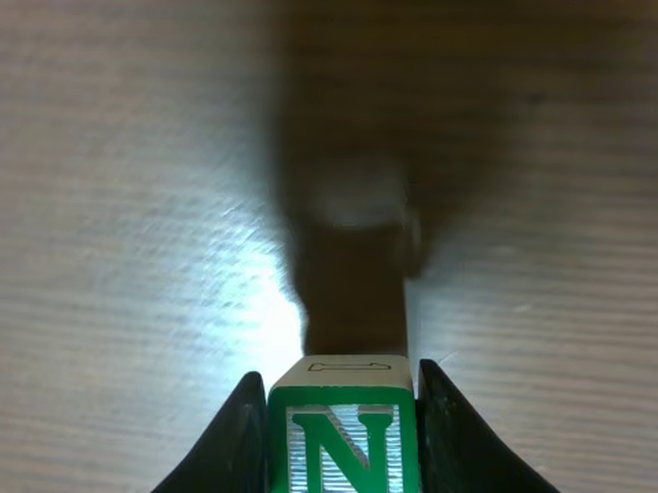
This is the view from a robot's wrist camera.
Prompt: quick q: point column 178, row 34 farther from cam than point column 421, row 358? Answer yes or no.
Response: no

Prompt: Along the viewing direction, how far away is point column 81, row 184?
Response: approximately 0.109 m

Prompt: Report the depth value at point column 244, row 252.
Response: approximately 0.113 m

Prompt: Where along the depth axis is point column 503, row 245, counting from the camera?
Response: approximately 0.109 m

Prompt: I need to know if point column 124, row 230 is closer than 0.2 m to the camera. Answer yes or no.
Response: yes

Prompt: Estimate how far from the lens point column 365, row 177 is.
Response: approximately 0.104 m

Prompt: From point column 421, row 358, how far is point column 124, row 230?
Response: approximately 0.086 m

